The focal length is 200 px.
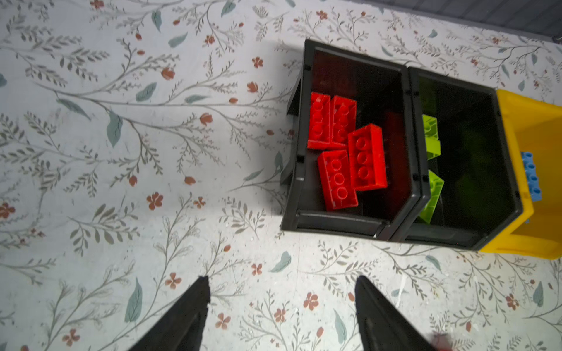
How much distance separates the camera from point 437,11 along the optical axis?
0.41 metres

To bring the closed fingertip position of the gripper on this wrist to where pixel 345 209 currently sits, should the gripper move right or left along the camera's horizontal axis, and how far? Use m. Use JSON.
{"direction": "right", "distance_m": 0.078}

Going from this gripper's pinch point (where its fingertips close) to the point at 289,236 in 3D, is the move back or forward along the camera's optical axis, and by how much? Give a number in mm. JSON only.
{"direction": "forward", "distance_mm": 133}

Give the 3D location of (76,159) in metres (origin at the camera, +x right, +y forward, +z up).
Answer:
(-0.214, 0.206, 0.015)

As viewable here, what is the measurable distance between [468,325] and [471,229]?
112mm

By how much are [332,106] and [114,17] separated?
0.983ft

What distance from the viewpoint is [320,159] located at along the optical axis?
23.9 centimetres

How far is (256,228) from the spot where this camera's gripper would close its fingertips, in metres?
0.13

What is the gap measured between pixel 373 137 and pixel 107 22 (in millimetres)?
352

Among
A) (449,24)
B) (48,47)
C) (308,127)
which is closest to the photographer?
(308,127)

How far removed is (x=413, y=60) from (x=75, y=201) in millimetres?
499

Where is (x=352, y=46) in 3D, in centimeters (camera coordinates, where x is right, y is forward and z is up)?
(11.6, 31.7, 19.3)

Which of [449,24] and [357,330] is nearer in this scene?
[357,330]

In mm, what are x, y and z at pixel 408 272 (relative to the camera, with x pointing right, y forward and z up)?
(159, 244, -113)

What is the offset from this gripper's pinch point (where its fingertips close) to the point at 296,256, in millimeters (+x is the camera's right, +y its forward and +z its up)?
(17, 128, -37)

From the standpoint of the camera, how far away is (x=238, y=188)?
0.23 metres

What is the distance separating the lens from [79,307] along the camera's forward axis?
0.583 ft

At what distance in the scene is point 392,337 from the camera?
0.212 feet

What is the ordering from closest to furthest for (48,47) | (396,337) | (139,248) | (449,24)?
(396,337) < (139,248) < (48,47) < (449,24)

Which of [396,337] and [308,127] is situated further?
[308,127]

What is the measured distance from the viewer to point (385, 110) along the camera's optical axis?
23.3cm

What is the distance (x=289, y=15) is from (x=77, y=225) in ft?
1.22

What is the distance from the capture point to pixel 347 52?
0.21 metres

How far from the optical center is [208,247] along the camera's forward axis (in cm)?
20.9

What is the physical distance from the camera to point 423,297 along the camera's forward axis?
0.24m

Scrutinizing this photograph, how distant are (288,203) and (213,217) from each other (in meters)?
0.09
